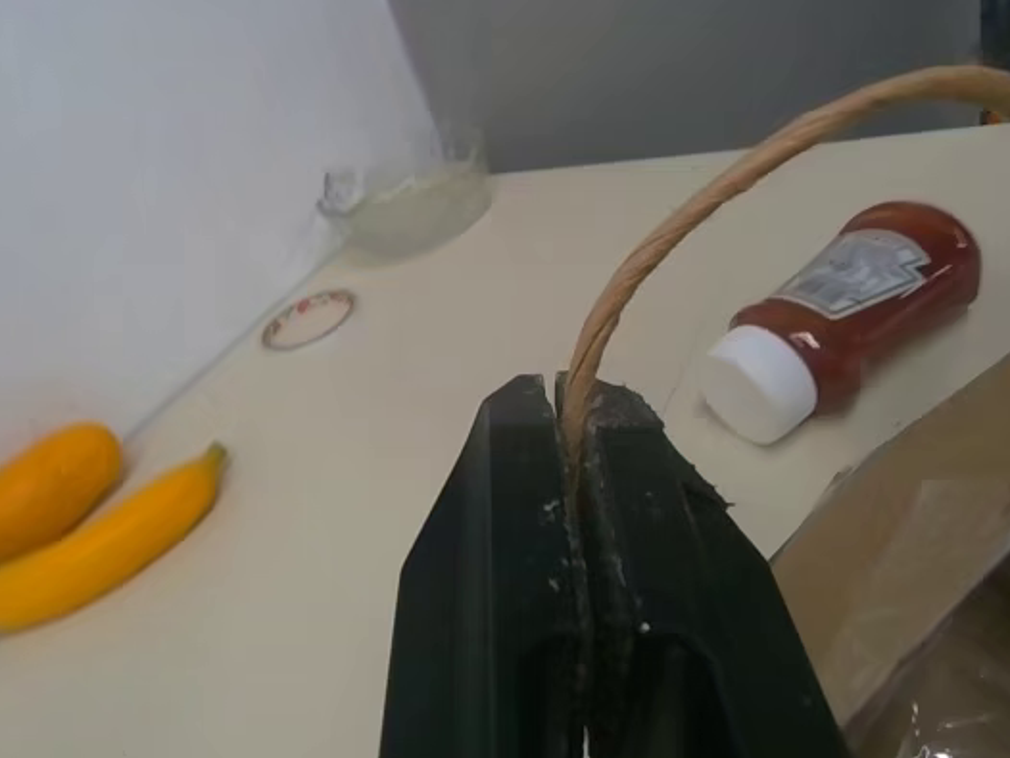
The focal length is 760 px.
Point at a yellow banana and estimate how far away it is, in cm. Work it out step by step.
Position in the image: (75, 570)
Edge pixels: (83, 526), (116, 584)
Size in pixels = √((116 − 83)² + (584 − 526)²) = 67 px
Real size ≈ 4.1 cm
Depth = focal length × real size ÷ size in pixels = 760 × 4.1 ÷ 67 = 46.5 cm
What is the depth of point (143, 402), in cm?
61.4
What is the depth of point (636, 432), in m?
0.076
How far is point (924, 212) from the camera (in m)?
0.355
